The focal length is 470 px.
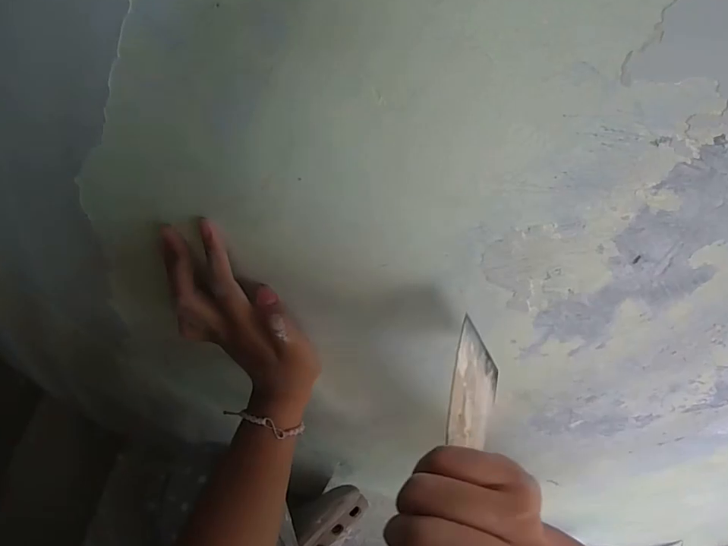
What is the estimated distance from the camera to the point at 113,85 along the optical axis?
24.5 centimetres

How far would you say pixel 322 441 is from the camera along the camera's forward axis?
0.558 m

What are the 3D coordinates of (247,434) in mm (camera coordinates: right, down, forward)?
(-103, 134, 370)

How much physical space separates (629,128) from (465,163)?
0.080 metres

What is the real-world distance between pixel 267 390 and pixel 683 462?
1.434 ft

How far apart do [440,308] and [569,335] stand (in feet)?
0.290

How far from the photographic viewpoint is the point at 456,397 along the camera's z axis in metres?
0.222

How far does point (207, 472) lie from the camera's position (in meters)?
0.386

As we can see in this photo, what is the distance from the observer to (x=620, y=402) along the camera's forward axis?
331mm

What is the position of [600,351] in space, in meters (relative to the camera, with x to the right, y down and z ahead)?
(0.161, 0.057, 0.289)

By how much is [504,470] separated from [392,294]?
15.6 cm

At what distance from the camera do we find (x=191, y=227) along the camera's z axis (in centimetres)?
32.6

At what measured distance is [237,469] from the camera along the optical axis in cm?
37.7

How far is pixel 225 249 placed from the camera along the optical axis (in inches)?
12.54

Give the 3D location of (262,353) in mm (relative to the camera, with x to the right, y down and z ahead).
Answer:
(-81, 62, 359)

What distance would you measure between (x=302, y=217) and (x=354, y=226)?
0.110 ft

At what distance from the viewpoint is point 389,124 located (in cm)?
21.5
